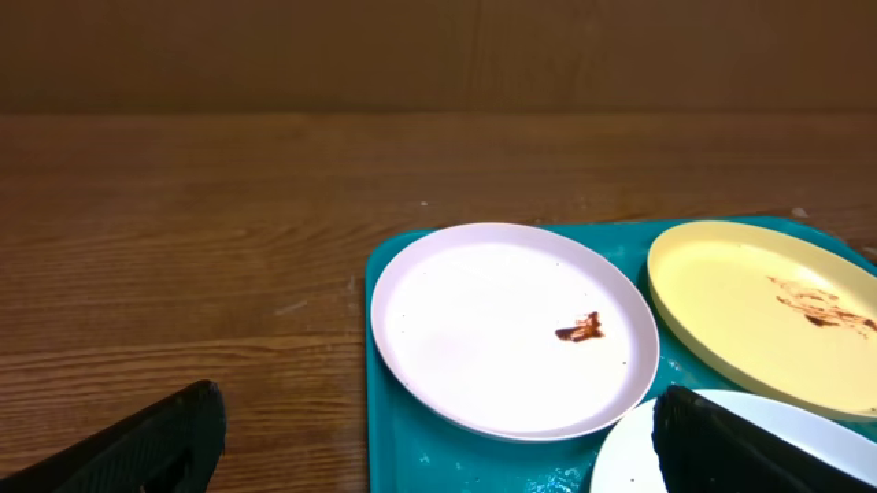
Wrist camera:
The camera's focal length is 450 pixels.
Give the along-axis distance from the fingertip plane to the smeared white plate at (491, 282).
Roughly 22.2cm.
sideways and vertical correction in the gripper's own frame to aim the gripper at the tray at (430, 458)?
Left 0.4cm and down 13.4cm.
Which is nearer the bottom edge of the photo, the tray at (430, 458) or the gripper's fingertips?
The tray at (430, 458).
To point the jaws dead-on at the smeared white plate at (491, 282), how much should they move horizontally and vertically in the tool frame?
Right 3.9cm and down 10.1cm.
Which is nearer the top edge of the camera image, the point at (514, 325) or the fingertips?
The point at (514, 325).
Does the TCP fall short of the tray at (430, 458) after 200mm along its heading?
No.
